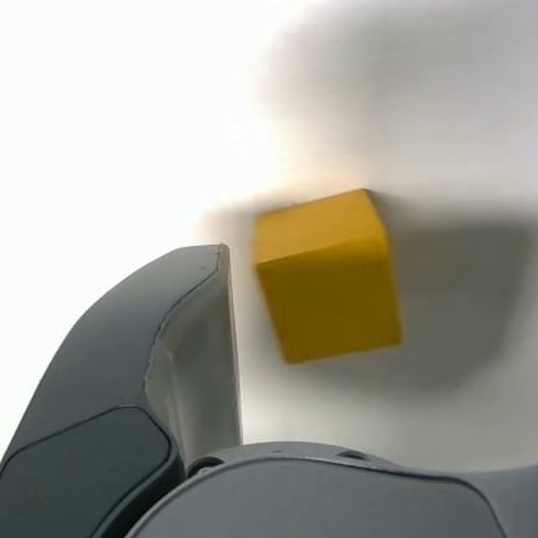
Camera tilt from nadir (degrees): 28 degrees
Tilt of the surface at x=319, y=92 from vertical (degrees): 90 degrees
